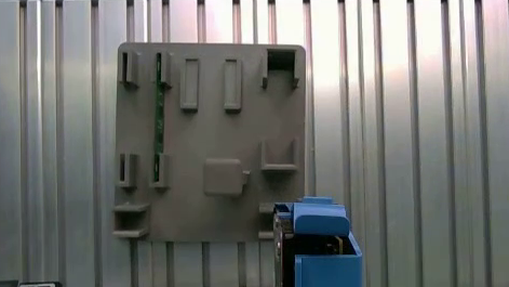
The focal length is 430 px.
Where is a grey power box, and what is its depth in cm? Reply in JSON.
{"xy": [211, 116], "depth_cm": 46.5}
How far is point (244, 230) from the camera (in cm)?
46.8
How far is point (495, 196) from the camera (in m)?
0.484
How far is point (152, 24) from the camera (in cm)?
47.5
